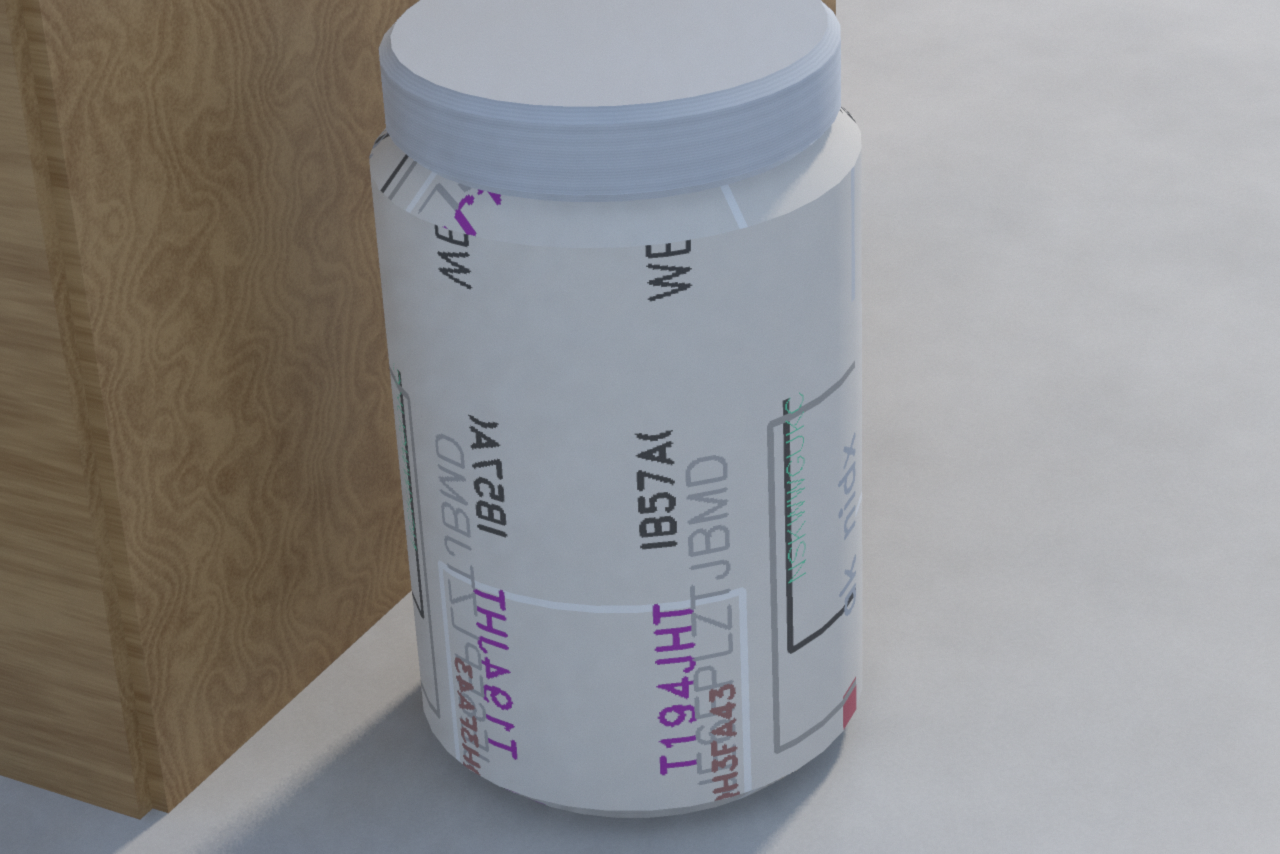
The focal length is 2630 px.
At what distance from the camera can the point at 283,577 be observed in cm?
46.4

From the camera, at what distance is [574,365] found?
39.3cm

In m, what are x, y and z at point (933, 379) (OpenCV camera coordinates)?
(0.064, -0.010, 0.573)

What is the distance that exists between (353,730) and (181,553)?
0.051 metres

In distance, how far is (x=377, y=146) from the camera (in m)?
0.417

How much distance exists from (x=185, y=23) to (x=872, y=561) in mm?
176

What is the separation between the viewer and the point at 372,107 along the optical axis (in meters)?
0.461

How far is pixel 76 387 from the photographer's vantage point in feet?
1.336

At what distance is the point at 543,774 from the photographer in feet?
1.419

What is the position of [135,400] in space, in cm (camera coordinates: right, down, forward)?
(-8.0, -0.4, 41.6)

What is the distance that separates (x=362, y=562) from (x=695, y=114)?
5.60 inches

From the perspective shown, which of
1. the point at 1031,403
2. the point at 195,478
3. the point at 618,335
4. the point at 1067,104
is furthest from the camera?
the point at 1067,104

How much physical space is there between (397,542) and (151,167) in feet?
0.371

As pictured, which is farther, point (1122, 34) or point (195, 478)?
point (1122, 34)

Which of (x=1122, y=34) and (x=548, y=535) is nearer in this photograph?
(x=548, y=535)

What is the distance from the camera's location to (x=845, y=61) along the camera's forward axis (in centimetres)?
74.3

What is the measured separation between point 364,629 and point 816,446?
0.383 ft

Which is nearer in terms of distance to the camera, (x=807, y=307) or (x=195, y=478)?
(x=807, y=307)

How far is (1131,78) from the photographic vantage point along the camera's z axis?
0.722 meters

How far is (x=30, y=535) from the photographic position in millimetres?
425

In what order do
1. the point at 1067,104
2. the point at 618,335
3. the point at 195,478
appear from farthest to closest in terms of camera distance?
the point at 1067,104 → the point at 195,478 → the point at 618,335

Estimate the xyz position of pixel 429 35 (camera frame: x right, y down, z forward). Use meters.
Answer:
(-0.033, -0.061, 0.407)

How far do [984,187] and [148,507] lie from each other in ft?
0.981
